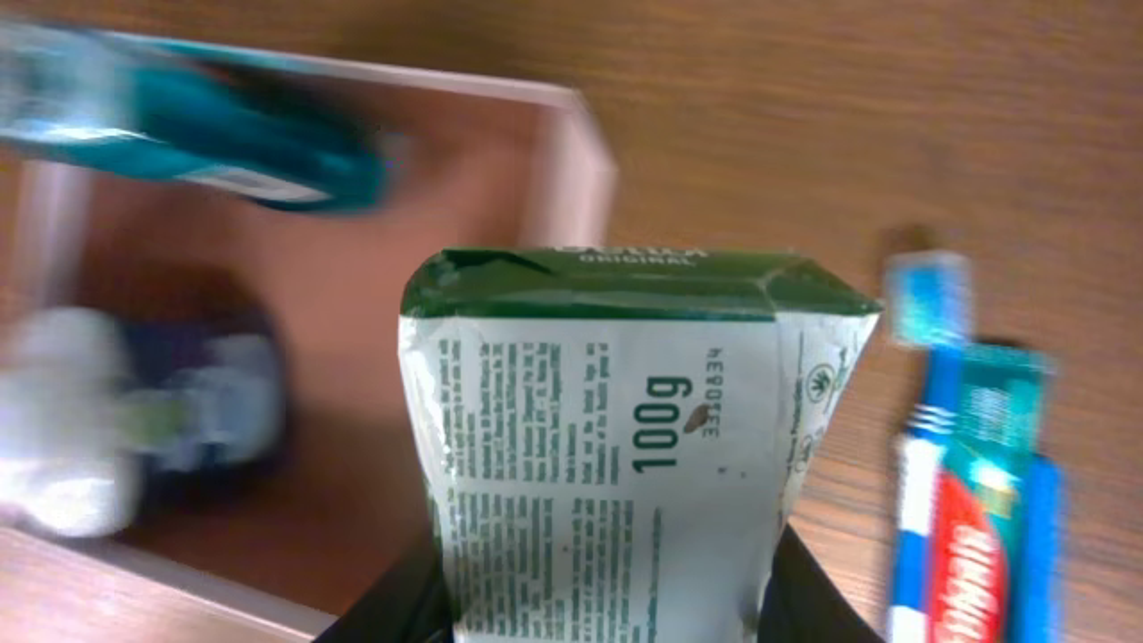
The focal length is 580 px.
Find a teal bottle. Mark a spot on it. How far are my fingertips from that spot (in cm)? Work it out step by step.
Where the fingertips would meet: pixel (564, 532), depth ~ 9.5 cm
Teal bottle: pixel (116, 108), depth ~ 15.8 cm
Ahead = object depth - fingertip depth = 15.8 - 9.5 = 6.3 cm
Right of the fingertips ~ -12.3 cm
Down from the fingertips ~ -9.3 cm
Distance = sqrt(ahead**2 + right**2 + down**2) = sqrt(6.3**2 + (-12.3)**2 + (-9.3)**2) = 16.7 cm
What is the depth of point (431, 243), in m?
0.280
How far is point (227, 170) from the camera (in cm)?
20.1
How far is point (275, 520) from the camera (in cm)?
28.7
